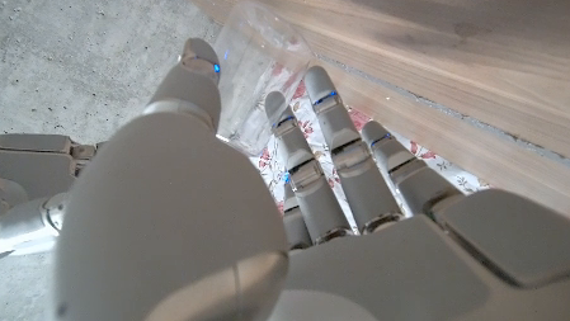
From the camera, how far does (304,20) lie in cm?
29.9

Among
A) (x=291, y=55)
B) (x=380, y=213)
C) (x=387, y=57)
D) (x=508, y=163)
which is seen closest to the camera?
(x=380, y=213)

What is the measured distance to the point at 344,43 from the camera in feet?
0.927

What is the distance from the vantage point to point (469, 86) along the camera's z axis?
0.665 feet

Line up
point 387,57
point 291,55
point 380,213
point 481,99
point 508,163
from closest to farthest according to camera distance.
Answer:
point 380,213 < point 291,55 < point 481,99 < point 387,57 < point 508,163

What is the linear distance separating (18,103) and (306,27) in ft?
2.193

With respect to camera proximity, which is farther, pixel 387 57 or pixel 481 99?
pixel 387 57

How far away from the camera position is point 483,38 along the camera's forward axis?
14.6 cm

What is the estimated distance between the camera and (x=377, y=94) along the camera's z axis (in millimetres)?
387

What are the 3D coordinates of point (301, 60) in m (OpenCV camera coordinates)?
(0.009, -0.049, 0.153)

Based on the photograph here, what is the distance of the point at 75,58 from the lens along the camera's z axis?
628 mm

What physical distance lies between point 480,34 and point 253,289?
0.160m

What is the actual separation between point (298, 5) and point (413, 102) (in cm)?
15.6

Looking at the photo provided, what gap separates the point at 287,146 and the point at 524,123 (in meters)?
0.172

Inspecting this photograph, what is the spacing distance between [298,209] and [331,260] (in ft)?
0.231

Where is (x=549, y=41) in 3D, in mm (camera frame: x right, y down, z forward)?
(109, -45, 121)

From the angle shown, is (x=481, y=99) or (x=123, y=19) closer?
(x=481, y=99)

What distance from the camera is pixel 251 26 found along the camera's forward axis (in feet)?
0.448

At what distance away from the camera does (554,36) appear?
0.385 feet

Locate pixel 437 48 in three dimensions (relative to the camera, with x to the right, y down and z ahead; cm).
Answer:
(9.5, -6.4, 18.3)

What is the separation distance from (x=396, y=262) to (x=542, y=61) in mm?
135

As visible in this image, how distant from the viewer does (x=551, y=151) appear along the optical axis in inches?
8.45

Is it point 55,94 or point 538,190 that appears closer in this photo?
point 538,190
